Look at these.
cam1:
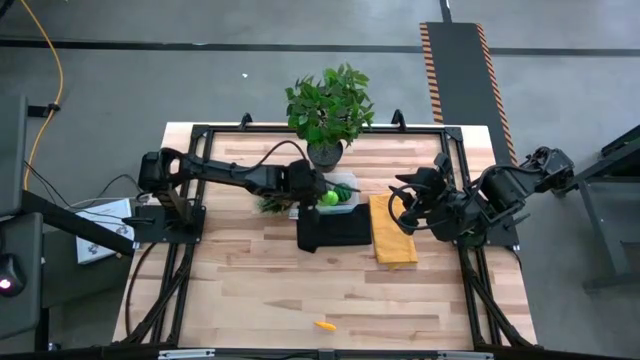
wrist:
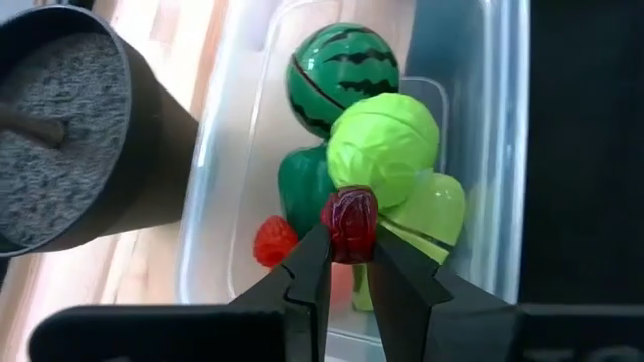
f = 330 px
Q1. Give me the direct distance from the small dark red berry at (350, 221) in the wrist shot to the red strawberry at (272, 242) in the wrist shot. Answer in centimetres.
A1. Approximately 7.3 centimetres.

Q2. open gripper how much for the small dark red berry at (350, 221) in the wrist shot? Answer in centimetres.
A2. Approximately 1.5 centimetres.

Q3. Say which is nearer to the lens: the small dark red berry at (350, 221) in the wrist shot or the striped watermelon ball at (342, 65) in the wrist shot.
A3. The small dark red berry.

